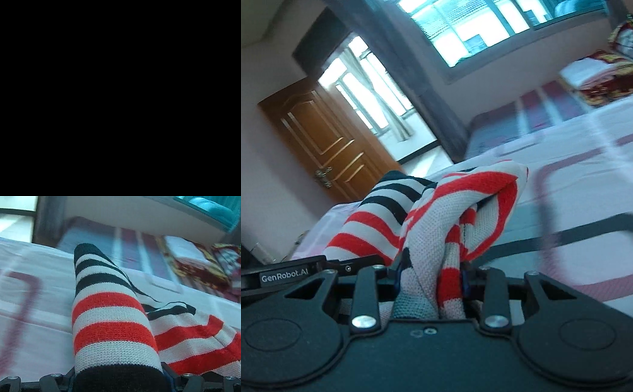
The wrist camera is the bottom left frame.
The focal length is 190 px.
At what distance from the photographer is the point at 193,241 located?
6.240 ft

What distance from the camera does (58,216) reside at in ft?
5.435

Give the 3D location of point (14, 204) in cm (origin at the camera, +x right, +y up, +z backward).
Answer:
(-179.3, 159.7, -275.6)

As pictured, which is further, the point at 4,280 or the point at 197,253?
the point at 197,253

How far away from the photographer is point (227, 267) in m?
1.496

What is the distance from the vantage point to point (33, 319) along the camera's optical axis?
0.313m

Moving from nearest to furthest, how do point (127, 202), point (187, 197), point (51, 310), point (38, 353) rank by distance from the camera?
point (38, 353)
point (51, 310)
point (127, 202)
point (187, 197)

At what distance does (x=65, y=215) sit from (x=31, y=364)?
176.2 centimetres

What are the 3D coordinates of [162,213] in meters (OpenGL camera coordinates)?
(0.405, 0.793, -1.772)

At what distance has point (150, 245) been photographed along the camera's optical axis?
1.665 meters

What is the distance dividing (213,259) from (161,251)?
1.544 ft

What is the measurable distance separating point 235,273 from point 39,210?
5.984 ft

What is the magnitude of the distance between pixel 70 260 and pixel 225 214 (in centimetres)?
226.8

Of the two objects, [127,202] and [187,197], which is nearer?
[127,202]

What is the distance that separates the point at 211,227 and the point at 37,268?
6.391 ft

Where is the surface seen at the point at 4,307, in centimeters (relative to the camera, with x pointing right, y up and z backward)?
(-21.3, -1.8, -31.1)

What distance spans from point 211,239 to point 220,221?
255mm

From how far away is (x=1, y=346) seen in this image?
25.0 cm

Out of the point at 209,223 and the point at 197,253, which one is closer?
the point at 197,253

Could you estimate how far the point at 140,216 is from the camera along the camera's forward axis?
178.2 centimetres

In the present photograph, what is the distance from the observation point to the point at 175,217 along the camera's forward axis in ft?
5.884

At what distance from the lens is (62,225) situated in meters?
1.719

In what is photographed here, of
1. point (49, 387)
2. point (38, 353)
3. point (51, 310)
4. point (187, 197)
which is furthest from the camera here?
point (187, 197)
